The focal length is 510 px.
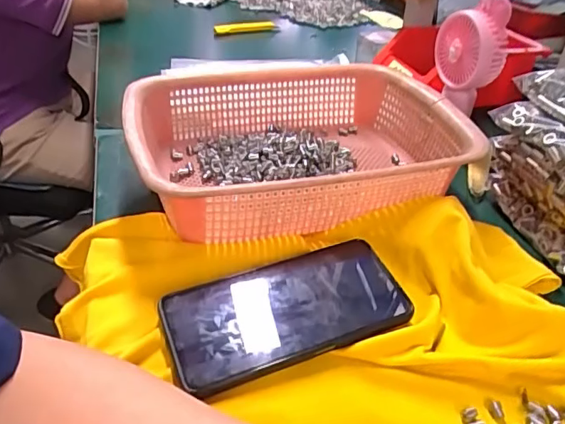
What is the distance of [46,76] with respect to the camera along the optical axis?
0.987 metres

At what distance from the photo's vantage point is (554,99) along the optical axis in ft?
1.353

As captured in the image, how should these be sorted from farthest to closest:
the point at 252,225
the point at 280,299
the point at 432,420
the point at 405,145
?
the point at 405,145 → the point at 252,225 → the point at 280,299 → the point at 432,420

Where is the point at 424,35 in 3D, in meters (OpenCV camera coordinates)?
(0.189, -0.235, 0.676)

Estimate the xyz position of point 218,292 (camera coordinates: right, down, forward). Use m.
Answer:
(-0.044, 0.056, 0.349)

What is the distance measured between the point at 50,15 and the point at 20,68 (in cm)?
15.9

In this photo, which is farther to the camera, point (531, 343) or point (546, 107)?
point (546, 107)

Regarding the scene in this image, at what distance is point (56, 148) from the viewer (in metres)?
1.015

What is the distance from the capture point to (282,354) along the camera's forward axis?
31.9 centimetres

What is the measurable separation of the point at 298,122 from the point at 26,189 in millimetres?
681

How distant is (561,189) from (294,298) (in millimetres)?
230

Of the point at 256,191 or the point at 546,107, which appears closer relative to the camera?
the point at 256,191

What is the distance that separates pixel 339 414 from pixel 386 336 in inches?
2.27

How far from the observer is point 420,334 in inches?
13.15

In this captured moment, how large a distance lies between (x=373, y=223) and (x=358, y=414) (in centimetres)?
15.2

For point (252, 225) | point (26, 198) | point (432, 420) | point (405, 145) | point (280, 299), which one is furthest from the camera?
point (26, 198)

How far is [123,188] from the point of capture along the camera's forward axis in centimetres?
47.5

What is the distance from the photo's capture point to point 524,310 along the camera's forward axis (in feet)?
1.106

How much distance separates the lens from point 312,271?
1.201ft

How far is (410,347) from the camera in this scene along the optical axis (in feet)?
1.084

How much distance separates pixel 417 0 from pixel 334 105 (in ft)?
0.724

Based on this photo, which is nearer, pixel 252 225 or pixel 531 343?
pixel 531 343

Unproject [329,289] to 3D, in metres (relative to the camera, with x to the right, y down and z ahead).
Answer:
(0.033, 0.054, 0.355)
